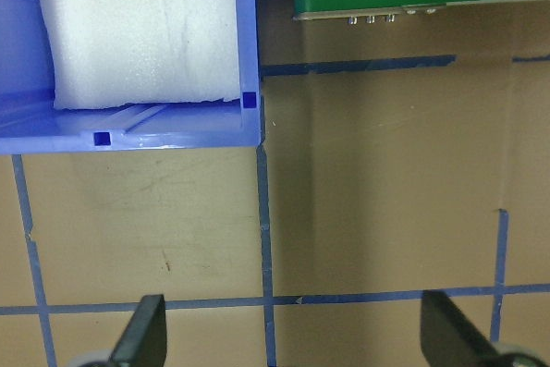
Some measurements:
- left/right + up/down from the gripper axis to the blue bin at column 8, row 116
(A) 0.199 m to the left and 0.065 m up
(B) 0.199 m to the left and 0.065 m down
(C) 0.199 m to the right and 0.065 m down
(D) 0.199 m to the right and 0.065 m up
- (A)
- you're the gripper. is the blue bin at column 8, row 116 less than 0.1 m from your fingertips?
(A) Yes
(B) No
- (B)
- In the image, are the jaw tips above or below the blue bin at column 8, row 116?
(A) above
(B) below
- (B)
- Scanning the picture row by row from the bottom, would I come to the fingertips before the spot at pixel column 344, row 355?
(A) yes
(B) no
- (B)
